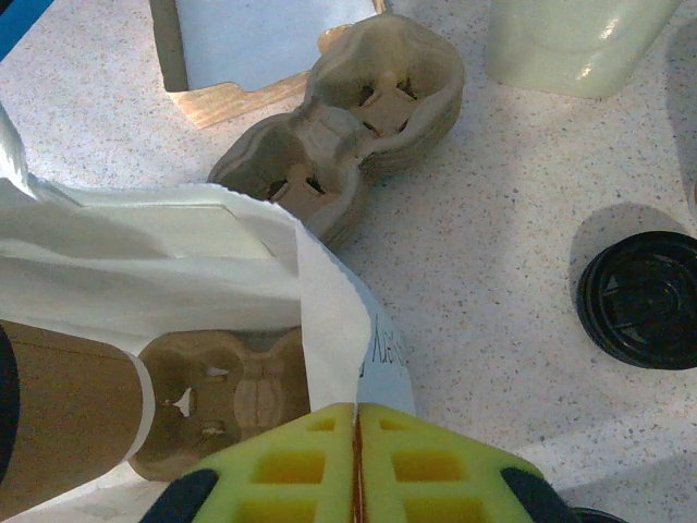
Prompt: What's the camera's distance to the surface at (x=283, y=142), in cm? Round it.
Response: 33 cm

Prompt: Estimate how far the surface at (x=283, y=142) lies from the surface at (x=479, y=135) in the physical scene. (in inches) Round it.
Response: 7 in

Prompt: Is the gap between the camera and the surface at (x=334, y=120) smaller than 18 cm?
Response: no

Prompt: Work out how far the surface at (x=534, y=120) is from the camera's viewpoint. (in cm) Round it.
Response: 37 cm

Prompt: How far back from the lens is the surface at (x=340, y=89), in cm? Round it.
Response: 34 cm

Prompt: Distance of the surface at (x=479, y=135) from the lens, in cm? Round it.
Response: 37 cm

